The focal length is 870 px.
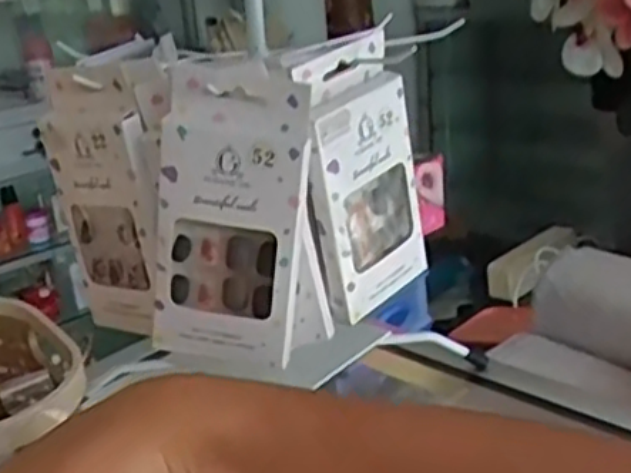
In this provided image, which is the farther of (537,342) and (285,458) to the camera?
(537,342)

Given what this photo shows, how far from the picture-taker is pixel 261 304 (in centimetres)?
42.2

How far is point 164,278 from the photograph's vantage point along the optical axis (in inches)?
16.63

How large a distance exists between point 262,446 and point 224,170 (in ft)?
0.53

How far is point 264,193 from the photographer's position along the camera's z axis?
0.40 m

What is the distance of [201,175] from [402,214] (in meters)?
0.13

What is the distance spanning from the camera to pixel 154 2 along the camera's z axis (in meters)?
2.31

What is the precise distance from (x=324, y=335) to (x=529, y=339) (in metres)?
0.42

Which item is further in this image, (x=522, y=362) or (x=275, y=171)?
(x=522, y=362)

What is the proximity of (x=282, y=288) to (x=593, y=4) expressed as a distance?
0.89 meters

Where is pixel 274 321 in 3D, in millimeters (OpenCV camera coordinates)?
(-20, 41, 420)

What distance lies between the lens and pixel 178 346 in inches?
17.03

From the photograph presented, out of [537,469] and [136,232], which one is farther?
[136,232]

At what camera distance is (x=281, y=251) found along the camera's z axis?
1.338 ft

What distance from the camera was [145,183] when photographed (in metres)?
0.42

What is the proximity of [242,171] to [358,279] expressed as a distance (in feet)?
0.33

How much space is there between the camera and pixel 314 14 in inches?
97.83

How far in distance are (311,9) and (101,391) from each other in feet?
6.72

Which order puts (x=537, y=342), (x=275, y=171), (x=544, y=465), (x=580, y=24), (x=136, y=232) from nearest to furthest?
(x=544, y=465) < (x=275, y=171) < (x=136, y=232) < (x=537, y=342) < (x=580, y=24)

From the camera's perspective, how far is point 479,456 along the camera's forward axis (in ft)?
0.89

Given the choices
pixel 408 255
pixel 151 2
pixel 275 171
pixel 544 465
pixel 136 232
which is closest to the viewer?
pixel 544 465

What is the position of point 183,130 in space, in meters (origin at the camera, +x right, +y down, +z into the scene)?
(-0.061, -0.049, 0.396)

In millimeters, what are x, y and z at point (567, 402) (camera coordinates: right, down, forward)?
(155, 102, 534)
